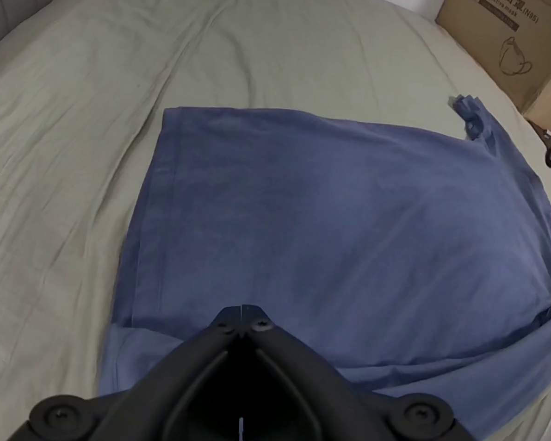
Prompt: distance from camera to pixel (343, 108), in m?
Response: 0.292m

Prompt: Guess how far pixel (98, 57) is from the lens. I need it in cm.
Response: 26.8cm

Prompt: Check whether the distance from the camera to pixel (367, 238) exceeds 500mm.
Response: no

